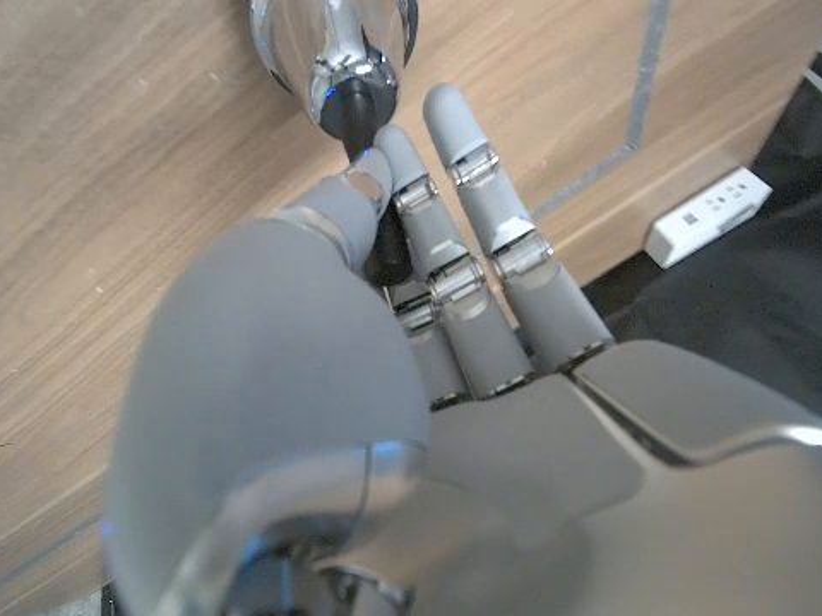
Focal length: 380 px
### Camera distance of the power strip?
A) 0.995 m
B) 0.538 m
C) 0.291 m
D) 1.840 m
B

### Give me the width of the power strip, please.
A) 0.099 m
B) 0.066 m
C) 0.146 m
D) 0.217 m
B

